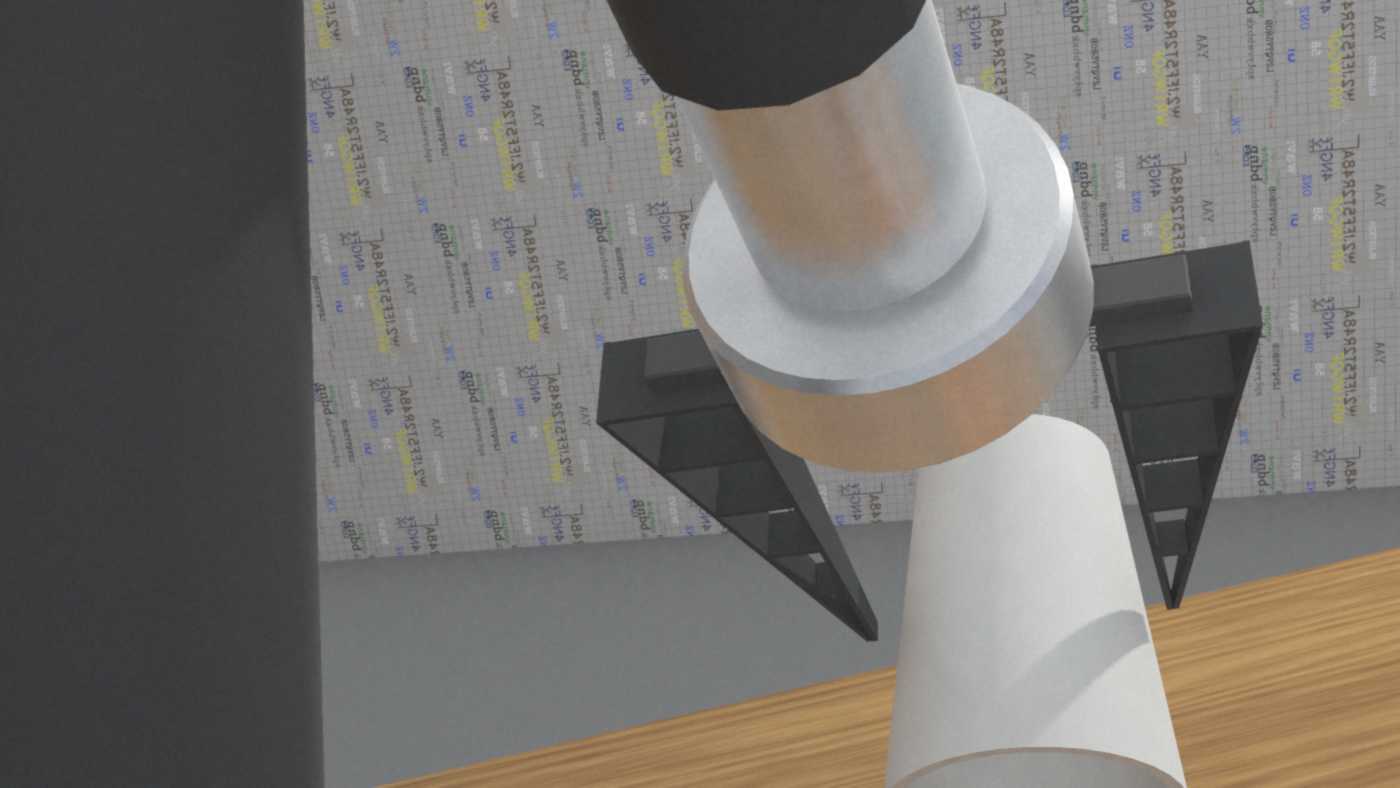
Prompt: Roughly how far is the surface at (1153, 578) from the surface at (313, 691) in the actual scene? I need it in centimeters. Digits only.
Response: 278.1

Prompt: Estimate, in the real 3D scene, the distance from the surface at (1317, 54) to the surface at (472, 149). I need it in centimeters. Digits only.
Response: 134.0

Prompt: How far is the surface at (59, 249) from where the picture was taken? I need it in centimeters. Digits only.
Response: 20.8

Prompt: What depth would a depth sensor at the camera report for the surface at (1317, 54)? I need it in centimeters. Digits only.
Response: 286.9

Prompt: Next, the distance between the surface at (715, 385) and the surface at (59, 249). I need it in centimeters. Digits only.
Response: 19.8

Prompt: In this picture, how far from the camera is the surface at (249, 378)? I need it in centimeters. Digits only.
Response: 22.2

